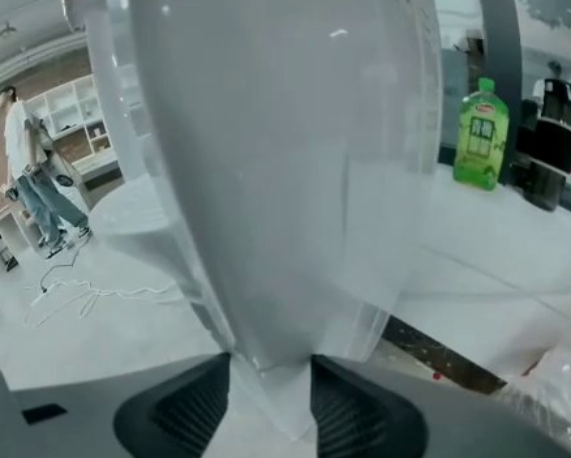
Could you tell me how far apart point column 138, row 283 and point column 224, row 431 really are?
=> 73.1 centimetres
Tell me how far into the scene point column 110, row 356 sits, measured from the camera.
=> 41.2 centimetres
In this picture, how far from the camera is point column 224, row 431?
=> 27.0 centimetres
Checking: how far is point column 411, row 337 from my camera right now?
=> 41.3 centimetres
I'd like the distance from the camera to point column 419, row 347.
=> 40.1 centimetres
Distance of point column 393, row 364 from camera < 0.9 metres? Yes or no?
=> yes
